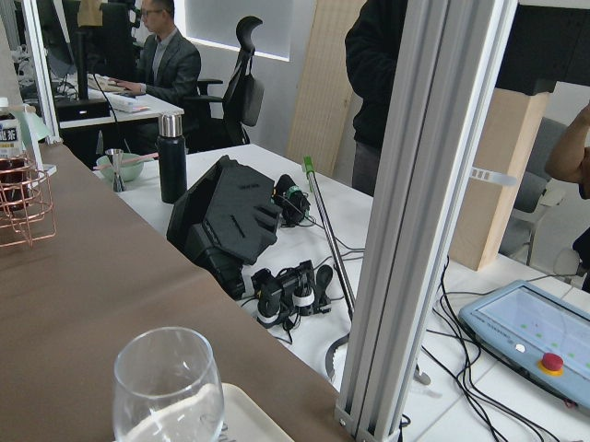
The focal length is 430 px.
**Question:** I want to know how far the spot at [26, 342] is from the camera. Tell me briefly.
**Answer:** In this image, the depth of the spot at [26, 342] is roughly 21.7 inches.

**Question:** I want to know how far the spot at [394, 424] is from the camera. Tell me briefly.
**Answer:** In this image, the depth of the spot at [394, 424] is roughly 17.2 inches.

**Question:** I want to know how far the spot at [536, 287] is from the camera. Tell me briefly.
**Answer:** In this image, the depth of the spot at [536, 287] is roughly 34.4 inches.

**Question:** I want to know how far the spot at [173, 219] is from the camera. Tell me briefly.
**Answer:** In this image, the depth of the spot at [173, 219] is roughly 32.3 inches.

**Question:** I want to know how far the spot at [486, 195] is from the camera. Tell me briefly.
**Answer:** In this image, the depth of the spot at [486, 195] is roughly 36.1 inches.

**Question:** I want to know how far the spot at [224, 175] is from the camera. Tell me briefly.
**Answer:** In this image, the depth of the spot at [224, 175] is roughly 34.8 inches.

